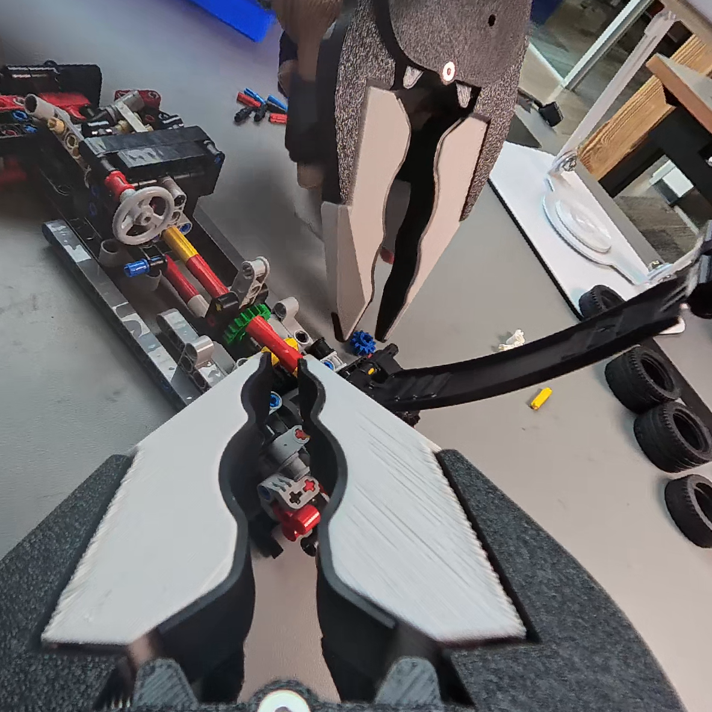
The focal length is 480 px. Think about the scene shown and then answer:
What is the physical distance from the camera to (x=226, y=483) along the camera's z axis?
0.084 meters

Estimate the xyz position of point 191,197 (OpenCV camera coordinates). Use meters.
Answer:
(-0.073, -0.065, 0.203)

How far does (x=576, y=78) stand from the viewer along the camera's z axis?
390.3cm

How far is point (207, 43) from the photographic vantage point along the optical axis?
0.346 meters

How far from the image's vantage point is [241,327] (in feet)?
0.587

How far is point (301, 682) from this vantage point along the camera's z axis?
0.147m

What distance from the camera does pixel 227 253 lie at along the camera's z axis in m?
0.215

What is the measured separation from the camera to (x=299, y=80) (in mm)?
212

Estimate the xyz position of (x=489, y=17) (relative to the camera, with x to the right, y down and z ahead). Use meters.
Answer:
(0.044, -0.124, 0.206)

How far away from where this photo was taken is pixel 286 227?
279 mm

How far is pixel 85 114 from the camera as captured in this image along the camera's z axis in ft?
0.666
